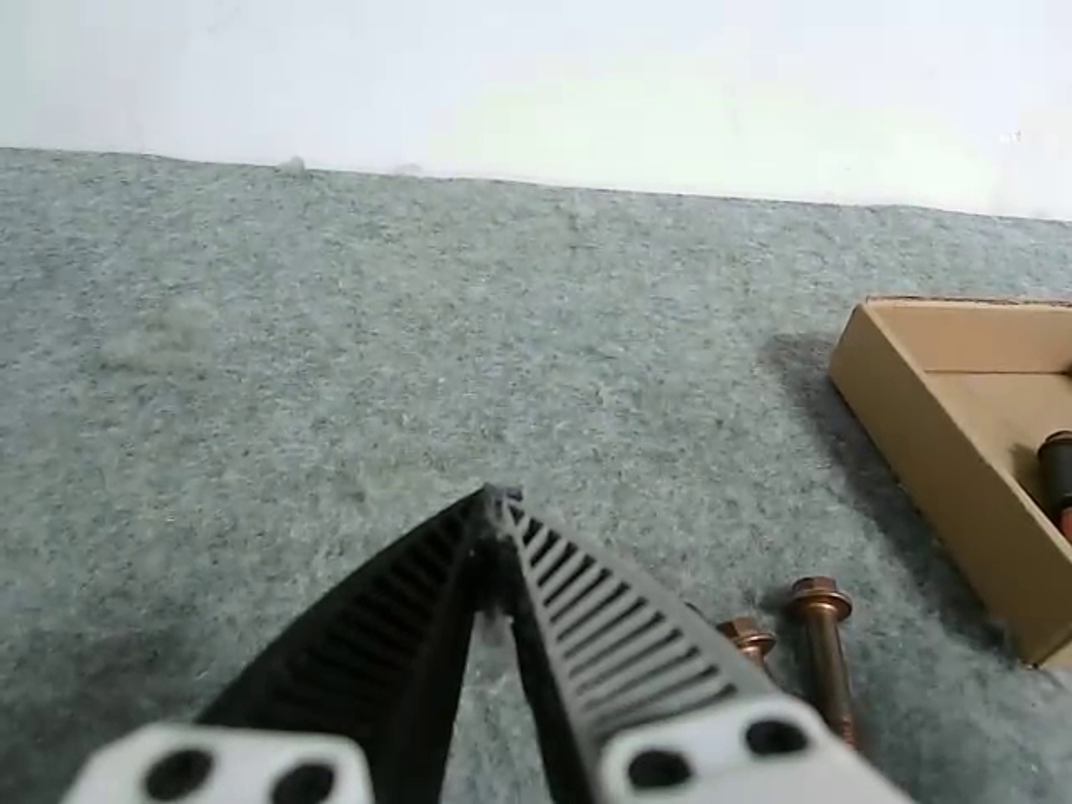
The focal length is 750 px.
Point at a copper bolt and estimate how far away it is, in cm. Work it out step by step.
Pixel: (821, 603)
Endpoints: (820, 576), (826, 720)
Size in pixels = √((826 - 820)² + (720 - 576)²) = 144 px
Physical size ≈ 4.5 cm
Distance from the camera = focal length × physical size / size in pixels = 750 × 4.5 / 144 = 23.4 cm
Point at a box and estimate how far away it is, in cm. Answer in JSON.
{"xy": [958, 384], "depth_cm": 36.4}
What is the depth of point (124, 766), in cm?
7.2
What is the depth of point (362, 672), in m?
0.091
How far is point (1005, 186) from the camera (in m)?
0.523
